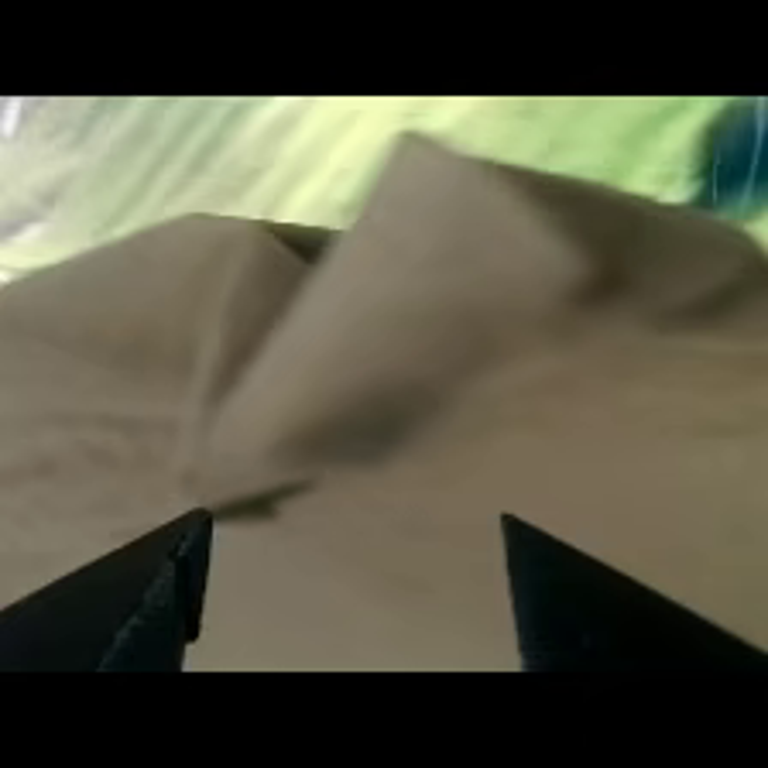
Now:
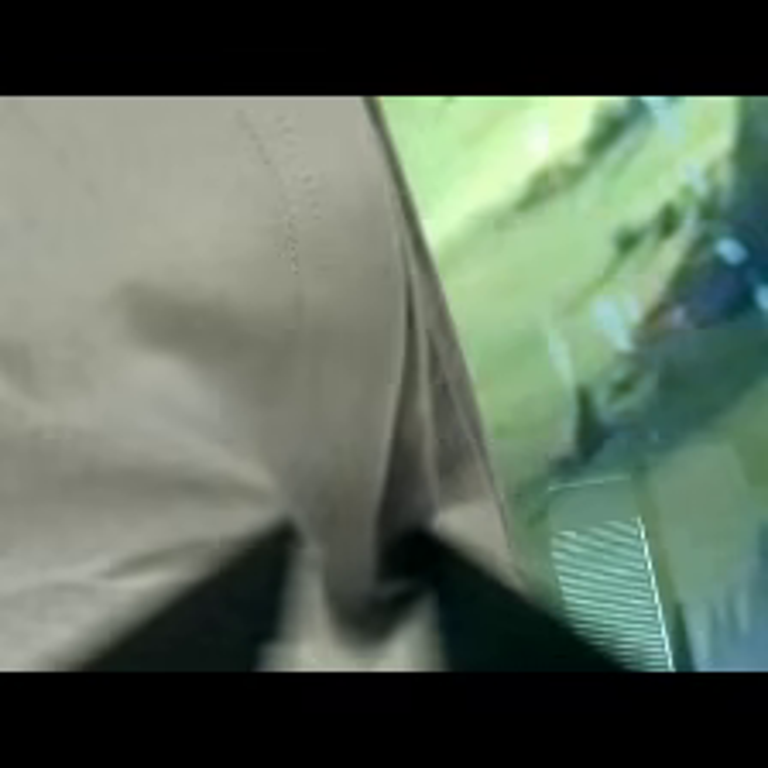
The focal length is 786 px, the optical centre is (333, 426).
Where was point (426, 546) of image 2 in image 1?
on the gripper
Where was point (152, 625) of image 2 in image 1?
on the gripper
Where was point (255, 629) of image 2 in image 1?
on the gripper
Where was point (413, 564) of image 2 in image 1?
on the gripper
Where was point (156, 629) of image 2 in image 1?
on the gripper
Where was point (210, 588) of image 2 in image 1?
on the gripper
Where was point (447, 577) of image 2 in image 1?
on the gripper
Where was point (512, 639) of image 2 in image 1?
on the gripper
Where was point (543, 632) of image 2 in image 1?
on the gripper
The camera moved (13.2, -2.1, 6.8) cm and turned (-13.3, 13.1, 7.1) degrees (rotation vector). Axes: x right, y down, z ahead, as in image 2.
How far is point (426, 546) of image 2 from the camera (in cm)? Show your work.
Same point in image 1: it moves with the camera, so can't triangulate
Depth by eye ≈ 14.5 cm
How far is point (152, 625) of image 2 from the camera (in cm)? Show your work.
Same point in image 1: it moves with the camera, so can't triangulate
Depth by eye ≈ 11.0 cm
